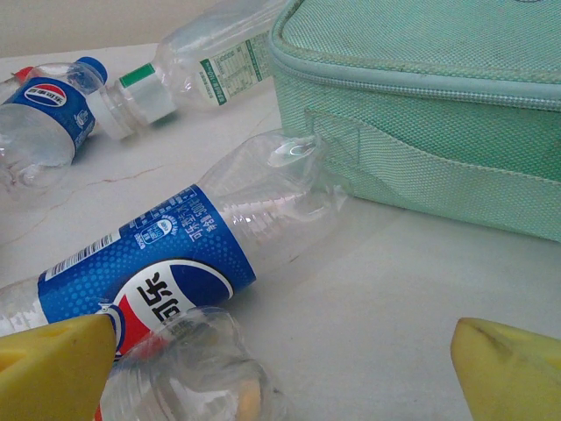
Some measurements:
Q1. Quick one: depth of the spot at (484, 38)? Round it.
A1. Somewhere near 15 centimetres.

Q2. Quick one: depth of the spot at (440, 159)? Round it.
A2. Somewhere near 15 centimetres.

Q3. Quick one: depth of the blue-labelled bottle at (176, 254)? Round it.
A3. Somewhere near 14 centimetres.

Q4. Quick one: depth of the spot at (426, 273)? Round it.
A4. Somewhere near 18 centimetres.

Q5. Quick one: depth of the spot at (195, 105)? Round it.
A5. Somewhere near 29 centimetres.

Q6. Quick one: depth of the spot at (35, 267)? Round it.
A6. Somewhere near 22 centimetres.

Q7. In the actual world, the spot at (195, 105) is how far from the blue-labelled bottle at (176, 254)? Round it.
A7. My estimate is 18 centimetres.

